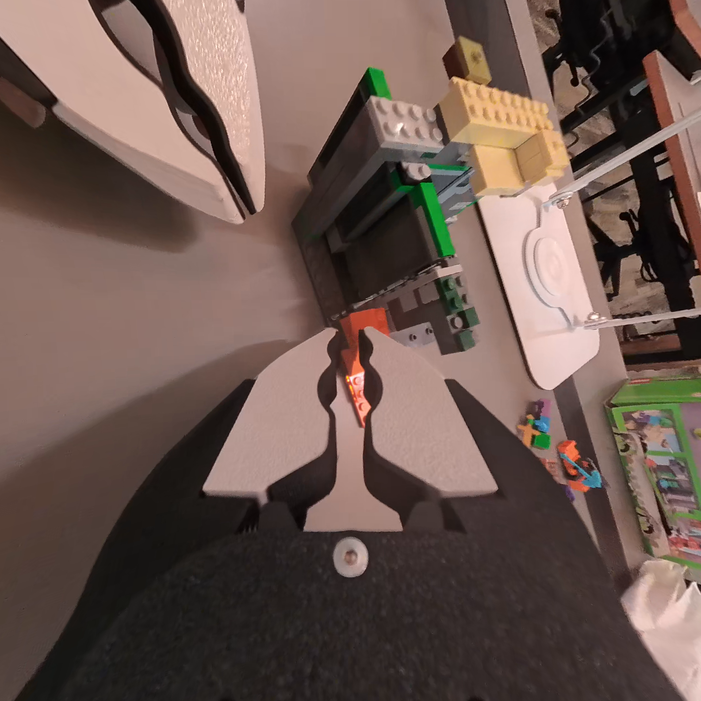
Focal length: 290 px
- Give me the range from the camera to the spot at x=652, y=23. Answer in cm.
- ~105.0 centimetres
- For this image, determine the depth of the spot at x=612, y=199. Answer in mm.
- ~2521 millimetres
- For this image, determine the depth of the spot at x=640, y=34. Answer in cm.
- ~110.6 centimetres
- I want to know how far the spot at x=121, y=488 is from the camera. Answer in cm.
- ~11.7 centimetres
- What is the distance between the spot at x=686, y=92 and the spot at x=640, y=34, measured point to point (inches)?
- ~11.6 inches
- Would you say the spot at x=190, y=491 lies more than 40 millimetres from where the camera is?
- yes
